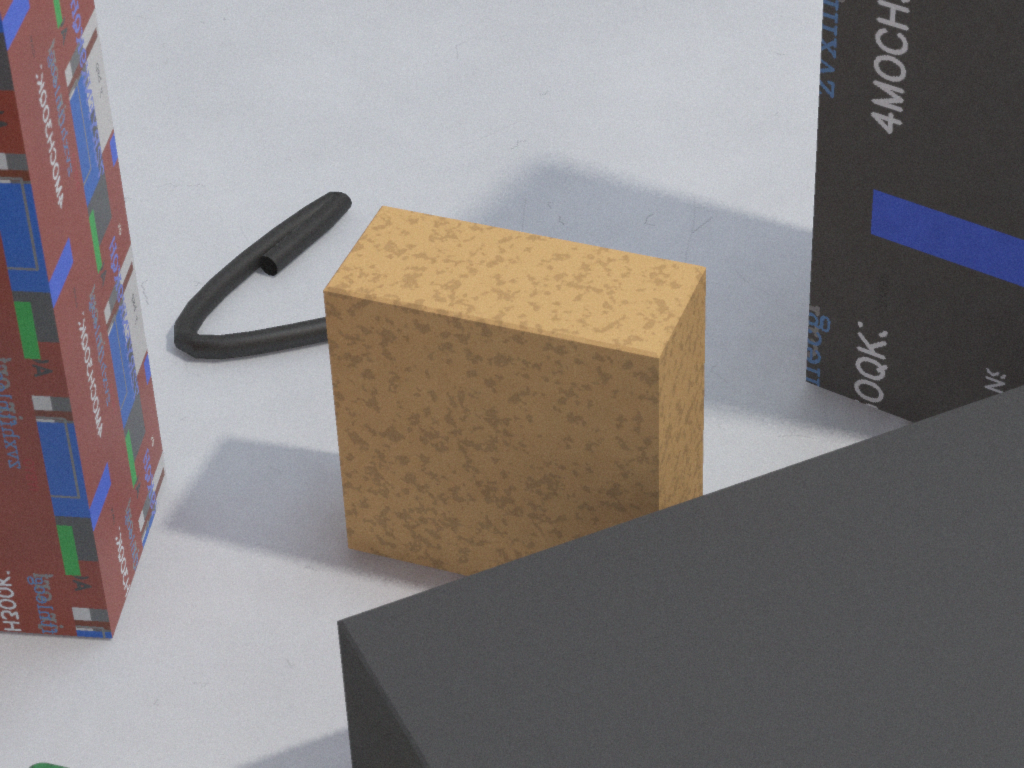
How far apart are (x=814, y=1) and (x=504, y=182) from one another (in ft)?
0.449

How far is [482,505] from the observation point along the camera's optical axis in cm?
62.8

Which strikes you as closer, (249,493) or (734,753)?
(734,753)

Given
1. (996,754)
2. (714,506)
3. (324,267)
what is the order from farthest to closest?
(324,267), (714,506), (996,754)

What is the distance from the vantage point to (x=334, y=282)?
60.4 centimetres

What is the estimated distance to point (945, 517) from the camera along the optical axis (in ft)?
1.918

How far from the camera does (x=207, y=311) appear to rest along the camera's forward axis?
2.378ft

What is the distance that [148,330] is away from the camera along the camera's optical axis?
2.379 ft

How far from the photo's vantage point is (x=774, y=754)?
1.745ft

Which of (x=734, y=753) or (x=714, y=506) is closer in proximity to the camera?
(x=734, y=753)

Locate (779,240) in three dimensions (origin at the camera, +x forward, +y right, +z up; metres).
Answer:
(0.747, 0.075, 0.040)

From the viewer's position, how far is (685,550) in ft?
1.900

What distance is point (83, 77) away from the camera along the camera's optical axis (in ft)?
1.911

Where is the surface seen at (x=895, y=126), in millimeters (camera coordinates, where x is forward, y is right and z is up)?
(633, 91, 61)

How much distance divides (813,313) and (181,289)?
7.01 inches

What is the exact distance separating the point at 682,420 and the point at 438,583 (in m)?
0.076

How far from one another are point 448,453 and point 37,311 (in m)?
0.105
